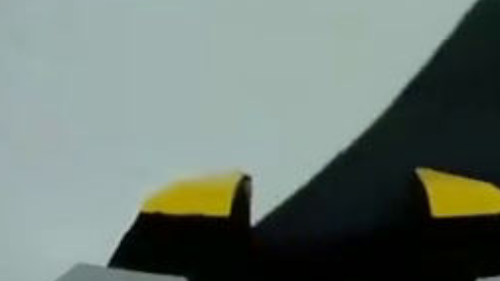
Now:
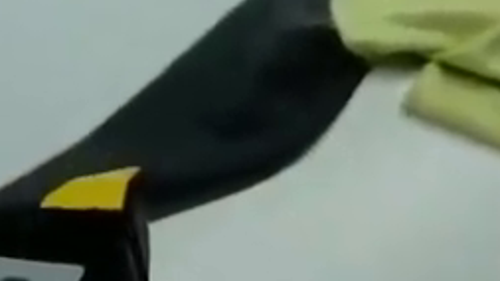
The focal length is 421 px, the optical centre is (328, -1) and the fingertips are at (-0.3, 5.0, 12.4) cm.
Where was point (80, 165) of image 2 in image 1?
[390, 149]
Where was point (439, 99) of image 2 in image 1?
out of view
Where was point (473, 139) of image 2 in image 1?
out of view
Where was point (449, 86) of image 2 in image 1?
out of view
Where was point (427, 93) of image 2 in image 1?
out of view
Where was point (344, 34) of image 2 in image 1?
out of view
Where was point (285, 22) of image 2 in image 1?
out of view
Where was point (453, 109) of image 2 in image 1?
out of view
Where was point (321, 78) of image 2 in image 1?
out of view
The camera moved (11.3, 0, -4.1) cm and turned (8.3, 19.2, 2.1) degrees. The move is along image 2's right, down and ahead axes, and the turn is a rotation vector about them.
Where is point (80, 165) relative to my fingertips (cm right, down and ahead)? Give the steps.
Same point in image 1: (390, 149)
Lens distortion: too large to triangulate
Depth ≈ 20.9 cm
Right of the camera ≈ -15.2 cm
Down from the camera ≈ 10.1 cm
From the fingertips = (right, down, depth) − fingertips = (-15.2, 10.1, 20.9) − (-0.3, 5.0, 12.4) = (-14.9, 5.1, 8.5) cm
Between the fingers? no
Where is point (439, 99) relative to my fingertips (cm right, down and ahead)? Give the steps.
Same point in image 1: out of view, so can't triangulate
Depth ≈ 26.2 cm
Right of the camera ≈ 7.2 cm
Down from the camera ≈ 6.5 cm
From the fingertips = (right, down, depth) − fingertips = (7.2, 6.5, 26.2) − (-0.3, 5.0, 12.4) = (7.5, 1.5, 13.8) cm
Between the fingers? no
